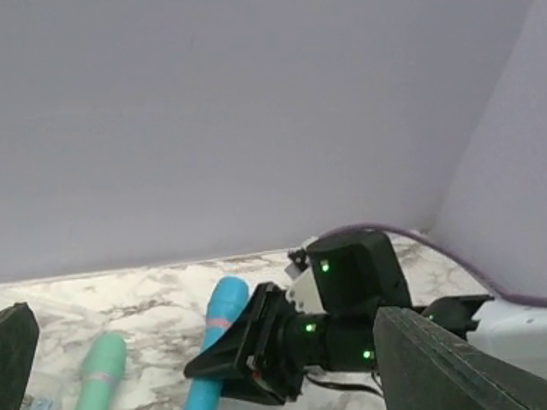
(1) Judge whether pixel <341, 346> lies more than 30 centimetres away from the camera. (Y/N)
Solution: Y
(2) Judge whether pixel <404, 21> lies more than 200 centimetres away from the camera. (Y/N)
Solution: N
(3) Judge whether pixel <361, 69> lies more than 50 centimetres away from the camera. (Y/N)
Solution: Y
